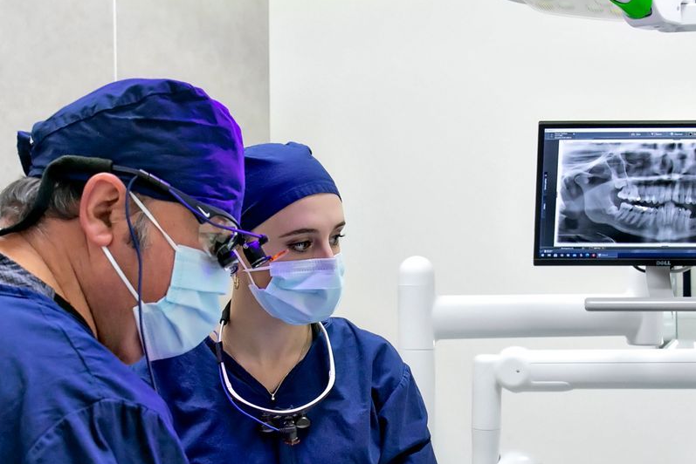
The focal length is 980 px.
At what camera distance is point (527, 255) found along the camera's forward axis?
2958 mm

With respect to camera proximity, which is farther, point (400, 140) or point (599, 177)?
point (400, 140)

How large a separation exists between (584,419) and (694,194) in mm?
1267

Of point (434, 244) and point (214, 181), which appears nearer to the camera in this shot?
point (214, 181)

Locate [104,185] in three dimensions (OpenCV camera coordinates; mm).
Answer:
(-236, -43, 977)

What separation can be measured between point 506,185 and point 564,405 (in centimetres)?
69

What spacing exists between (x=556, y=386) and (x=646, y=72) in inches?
46.5

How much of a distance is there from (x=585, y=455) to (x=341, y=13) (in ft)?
5.31

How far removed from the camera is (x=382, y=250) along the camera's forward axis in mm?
3234

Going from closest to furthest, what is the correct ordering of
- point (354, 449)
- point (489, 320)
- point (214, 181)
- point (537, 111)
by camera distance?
point (214, 181) < point (354, 449) < point (489, 320) < point (537, 111)

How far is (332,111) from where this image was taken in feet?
11.0

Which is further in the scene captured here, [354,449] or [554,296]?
[554,296]

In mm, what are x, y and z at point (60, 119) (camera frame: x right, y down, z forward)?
(-294, -112, 1043)

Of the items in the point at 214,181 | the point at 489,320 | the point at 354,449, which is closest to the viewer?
the point at 214,181

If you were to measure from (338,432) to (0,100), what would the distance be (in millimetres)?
1257

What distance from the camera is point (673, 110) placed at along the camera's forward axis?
9.05 feet

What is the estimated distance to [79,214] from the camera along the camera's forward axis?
3.23ft

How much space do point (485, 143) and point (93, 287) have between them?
2.19 metres

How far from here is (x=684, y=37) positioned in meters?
2.70

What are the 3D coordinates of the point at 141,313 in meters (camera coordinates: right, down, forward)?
(-0.23, 0.09, 1.08)

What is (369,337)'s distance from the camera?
1.80 m

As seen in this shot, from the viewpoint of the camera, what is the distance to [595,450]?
2827 millimetres

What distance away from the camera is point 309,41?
11.2ft
